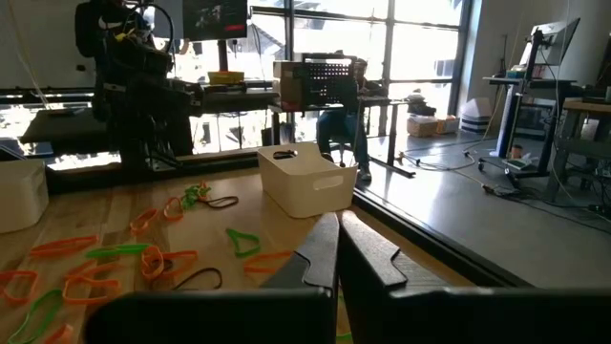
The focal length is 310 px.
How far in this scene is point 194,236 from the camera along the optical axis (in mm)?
465

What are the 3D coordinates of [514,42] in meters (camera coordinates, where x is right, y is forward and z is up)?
(2.941, 4.455, 1.895)

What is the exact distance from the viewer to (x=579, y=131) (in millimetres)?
2373

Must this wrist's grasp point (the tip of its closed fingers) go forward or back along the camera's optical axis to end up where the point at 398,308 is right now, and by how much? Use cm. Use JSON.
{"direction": "back", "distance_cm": 5.7}

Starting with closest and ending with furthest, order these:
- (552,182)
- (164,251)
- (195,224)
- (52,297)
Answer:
1. (52,297)
2. (164,251)
3. (195,224)
4. (552,182)

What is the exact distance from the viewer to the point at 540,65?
2.864 metres

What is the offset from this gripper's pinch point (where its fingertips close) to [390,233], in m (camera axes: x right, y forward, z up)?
(0.111, 0.366, -0.075)

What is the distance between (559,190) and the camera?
2.782m

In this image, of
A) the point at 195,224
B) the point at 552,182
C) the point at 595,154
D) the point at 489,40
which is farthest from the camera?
the point at 489,40

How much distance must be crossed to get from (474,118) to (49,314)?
5.342m

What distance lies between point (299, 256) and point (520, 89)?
372.4 cm

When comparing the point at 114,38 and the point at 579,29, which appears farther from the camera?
the point at 579,29

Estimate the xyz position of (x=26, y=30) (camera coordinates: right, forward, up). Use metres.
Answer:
(-2.171, 2.333, 1.084)

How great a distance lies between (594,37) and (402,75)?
1.975 m

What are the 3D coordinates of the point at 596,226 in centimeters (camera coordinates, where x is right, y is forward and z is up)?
(206.9, 223.0, -39.3)

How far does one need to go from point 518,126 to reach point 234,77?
370.7cm

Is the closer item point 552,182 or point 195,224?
point 195,224

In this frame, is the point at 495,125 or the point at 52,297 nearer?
the point at 52,297

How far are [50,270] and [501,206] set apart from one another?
2.879 meters

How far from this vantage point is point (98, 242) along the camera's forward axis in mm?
445

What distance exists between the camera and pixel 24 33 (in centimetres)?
233.3

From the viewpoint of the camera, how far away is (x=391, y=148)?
3464mm

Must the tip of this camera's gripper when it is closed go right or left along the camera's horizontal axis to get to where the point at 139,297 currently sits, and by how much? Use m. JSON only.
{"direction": "left", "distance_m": 0.030}

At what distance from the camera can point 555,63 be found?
2719 mm

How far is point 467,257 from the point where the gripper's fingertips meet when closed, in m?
0.344

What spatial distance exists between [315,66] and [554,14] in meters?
3.242

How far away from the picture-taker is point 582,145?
2346mm
